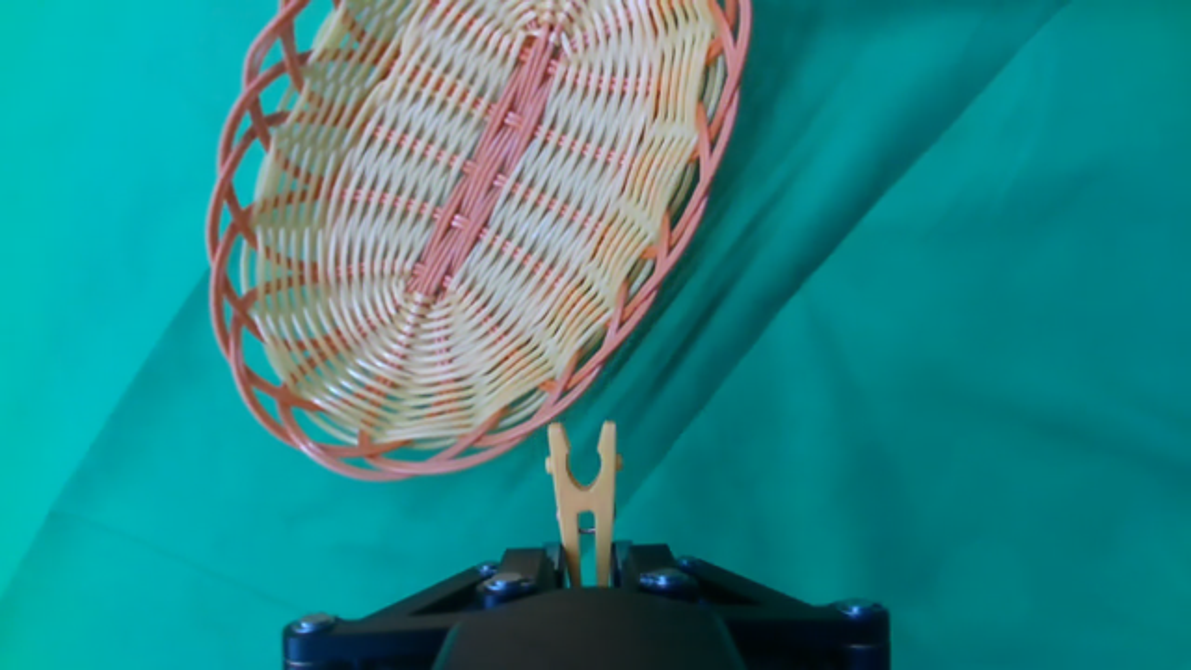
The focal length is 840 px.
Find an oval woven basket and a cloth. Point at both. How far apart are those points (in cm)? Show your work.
Oval woven basket: pixel (490, 133), depth ≈ 28.8 cm
Cloth: pixel (896, 391), depth ≈ 28.6 cm
Offset in the image plane ≈ 16.4 cm
Depth offset = 28.8 − 28.6 = 0.2 cm
Straight-line distance = √(offset in the image plane² + depth offset²) = √(16.4² + 0.2²) = 16.4 cm
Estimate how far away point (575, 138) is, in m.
0.28
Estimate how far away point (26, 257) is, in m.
0.33
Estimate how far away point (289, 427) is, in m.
0.28
